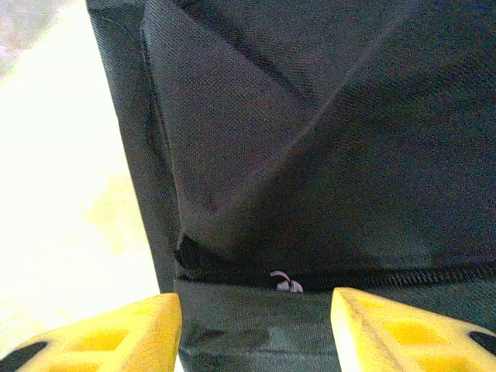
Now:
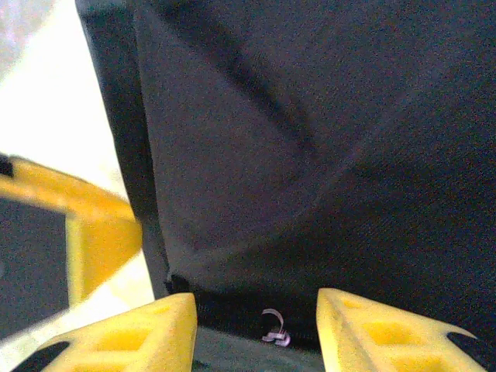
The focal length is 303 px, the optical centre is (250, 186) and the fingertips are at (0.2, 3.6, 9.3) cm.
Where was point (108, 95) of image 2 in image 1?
[118, 85]
